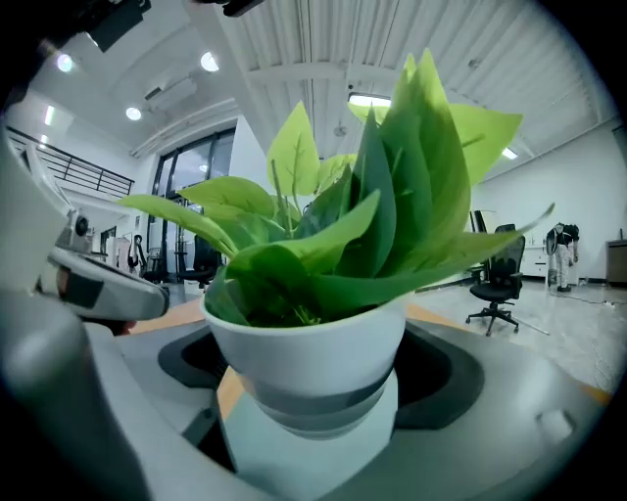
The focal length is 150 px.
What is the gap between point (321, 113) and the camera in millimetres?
1679

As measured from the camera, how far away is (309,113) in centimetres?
165.7

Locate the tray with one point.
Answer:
(284,455)

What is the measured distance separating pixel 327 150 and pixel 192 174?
391.1 cm

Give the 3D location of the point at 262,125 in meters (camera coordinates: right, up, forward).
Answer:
(-0.680, 1.655, 1.602)

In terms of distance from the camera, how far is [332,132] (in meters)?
2.072

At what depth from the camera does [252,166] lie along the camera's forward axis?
9.658ft

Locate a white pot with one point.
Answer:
[309, 357]

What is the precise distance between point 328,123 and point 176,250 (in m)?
4.680

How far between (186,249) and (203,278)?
263.1 centimetres

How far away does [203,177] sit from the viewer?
3333 mm

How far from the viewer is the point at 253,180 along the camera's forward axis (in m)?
2.938

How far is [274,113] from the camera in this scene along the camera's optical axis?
1616mm

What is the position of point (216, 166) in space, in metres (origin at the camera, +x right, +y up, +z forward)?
(-2.643, 2.233, 3.333)

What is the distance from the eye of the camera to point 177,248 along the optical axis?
128.28 inches

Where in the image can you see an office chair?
(501, 284)

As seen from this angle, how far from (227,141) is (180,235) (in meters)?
2.975
